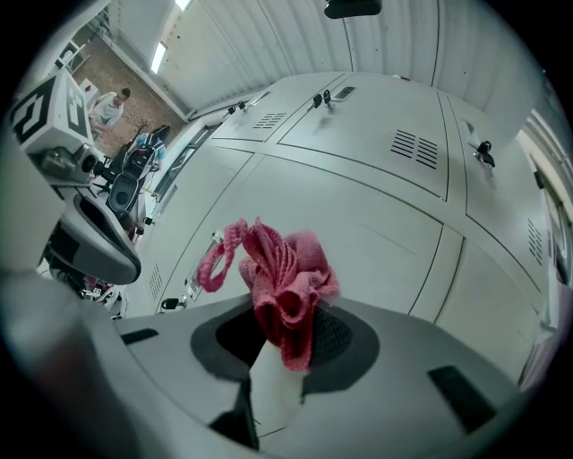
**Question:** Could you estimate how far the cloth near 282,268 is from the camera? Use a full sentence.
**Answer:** The camera's distance to the cloth near 282,268 comes out to 3.7 in.

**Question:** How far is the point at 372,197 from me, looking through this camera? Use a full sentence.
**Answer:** The camera sees the point at 372,197 at a depth of 5.1 in.

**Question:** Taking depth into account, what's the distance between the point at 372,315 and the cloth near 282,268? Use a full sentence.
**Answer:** A straight line from the point at 372,315 to the cloth near 282,268 would be 2.5 in long.

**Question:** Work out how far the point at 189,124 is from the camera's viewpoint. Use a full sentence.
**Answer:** The range from the camera to the point at 189,124 is 102.2 in.

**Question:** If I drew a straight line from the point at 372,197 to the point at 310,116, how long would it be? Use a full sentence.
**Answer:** As the crow flies, the point at 372,197 to the point at 310,116 is 8.2 in.

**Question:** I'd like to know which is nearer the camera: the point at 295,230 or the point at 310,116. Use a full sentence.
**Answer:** Depth-wise, of the point at 295,230 and the point at 310,116, the nearer is the point at 295,230.

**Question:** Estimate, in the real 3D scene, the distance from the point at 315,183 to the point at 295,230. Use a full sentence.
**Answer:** Taking depth into account, the point at 315,183 and the point at 295,230 are 2.5 in apart.

